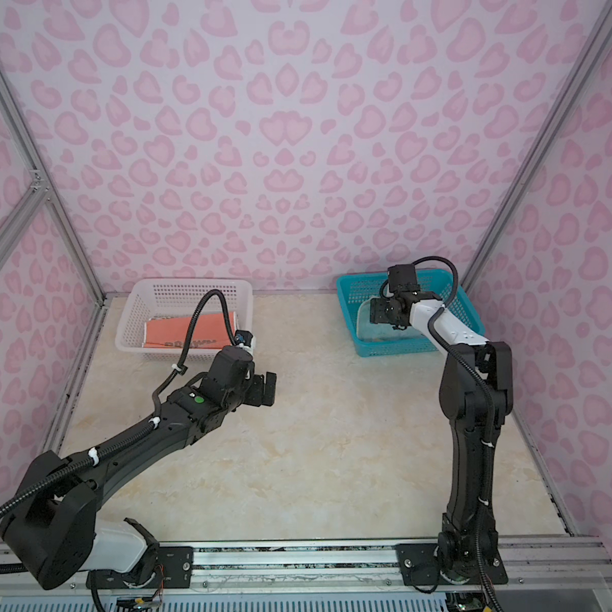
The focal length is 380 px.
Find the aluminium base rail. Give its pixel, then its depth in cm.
(538, 573), 74.3 cm
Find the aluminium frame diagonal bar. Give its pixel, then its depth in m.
(35, 193), 0.904 m
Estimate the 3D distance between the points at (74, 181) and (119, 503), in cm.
78.4
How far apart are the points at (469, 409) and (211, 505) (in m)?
0.558
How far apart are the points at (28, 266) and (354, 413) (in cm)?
88.1
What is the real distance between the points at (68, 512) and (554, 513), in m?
0.954
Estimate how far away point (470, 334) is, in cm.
65.0
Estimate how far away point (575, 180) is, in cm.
83.0
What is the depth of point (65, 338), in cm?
108.9
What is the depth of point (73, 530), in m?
0.411
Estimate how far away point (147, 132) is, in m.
0.887
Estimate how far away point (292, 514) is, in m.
0.815
